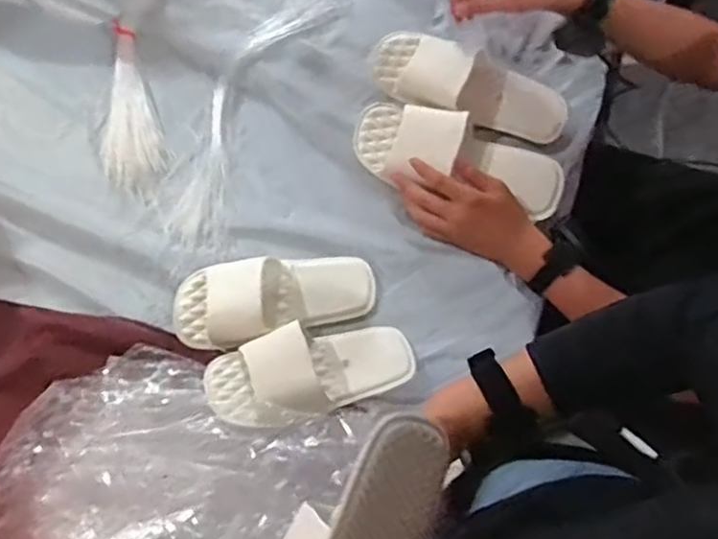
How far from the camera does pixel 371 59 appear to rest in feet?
2.909

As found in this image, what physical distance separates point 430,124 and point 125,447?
50.3 centimetres

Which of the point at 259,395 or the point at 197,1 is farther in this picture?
the point at 197,1

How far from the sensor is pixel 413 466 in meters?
0.432

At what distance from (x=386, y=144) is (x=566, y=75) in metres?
0.261

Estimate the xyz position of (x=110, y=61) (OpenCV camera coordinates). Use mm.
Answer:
(-319, -267, 865)

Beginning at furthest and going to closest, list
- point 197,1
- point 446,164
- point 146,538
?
point 197,1
point 446,164
point 146,538

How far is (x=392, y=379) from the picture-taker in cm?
76.4

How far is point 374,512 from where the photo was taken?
1.357ft

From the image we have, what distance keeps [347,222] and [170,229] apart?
216 millimetres

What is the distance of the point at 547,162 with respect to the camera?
0.819m

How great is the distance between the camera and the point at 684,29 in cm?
82.8

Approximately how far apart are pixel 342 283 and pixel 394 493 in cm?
39.9

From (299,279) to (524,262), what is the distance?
0.875 feet

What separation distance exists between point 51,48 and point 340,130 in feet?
1.288

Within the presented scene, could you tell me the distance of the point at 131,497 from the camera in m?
0.674

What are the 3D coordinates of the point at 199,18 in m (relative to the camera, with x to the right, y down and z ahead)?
(-0.211, -0.333, 0.889)

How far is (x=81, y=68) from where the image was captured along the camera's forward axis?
2.834ft

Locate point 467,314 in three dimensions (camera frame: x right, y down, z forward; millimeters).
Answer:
(130, 53, 808)

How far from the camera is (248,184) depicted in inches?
33.25

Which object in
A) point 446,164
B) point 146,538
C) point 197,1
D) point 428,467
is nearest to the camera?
point 428,467

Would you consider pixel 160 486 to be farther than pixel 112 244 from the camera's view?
No

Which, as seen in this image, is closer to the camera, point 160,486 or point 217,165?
point 160,486
